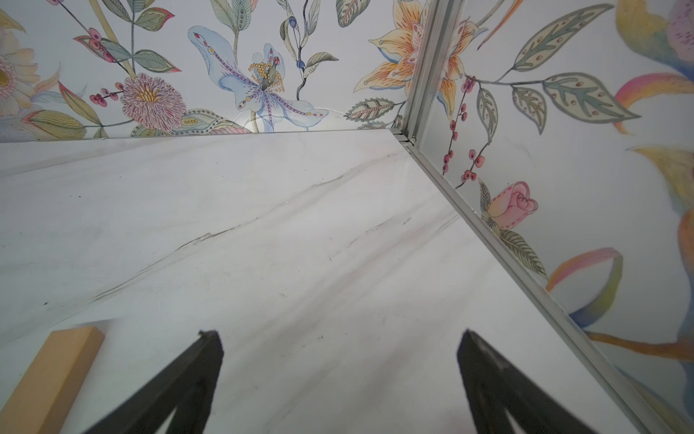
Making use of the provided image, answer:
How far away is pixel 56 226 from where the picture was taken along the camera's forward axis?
241 mm

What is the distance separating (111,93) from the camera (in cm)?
38.1

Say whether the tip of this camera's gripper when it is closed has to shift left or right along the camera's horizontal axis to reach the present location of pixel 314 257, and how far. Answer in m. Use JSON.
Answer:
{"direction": "left", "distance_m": 0.023}

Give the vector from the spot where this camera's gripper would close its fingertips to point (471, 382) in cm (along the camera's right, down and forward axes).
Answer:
(4.8, 0.8, -0.8)

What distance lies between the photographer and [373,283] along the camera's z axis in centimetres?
22.0

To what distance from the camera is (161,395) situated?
0.213ft

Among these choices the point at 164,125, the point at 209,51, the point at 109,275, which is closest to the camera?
the point at 109,275

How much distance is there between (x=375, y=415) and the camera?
5.99 inches

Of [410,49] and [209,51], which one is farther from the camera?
[410,49]

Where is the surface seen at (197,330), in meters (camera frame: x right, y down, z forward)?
(-0.105, 0.087, 0.181)

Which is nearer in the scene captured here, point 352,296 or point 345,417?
point 345,417

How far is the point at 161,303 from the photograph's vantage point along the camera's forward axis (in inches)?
7.60

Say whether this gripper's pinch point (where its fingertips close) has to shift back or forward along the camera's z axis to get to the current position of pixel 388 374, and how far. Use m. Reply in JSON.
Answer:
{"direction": "forward", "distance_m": 0.074}

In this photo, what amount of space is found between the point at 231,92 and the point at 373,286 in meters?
0.392

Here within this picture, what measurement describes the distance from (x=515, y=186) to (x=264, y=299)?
32.1 centimetres

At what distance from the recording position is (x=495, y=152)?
0.334 metres

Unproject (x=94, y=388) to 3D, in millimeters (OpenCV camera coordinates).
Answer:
(-154, 108, 153)

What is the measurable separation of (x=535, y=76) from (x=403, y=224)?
21.7 centimetres

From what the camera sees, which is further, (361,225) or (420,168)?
(420,168)

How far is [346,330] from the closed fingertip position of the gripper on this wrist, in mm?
102

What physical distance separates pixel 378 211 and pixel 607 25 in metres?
0.257

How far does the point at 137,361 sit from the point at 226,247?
9.8cm

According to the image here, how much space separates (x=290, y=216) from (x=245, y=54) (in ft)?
0.947

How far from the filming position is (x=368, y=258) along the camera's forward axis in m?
0.240

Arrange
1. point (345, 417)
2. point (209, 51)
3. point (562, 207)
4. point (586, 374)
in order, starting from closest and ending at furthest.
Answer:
point (345, 417) → point (586, 374) → point (562, 207) → point (209, 51)

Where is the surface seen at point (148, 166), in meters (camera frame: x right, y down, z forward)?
(-0.254, -0.049, 0.324)

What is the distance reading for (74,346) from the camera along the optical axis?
6.11 inches
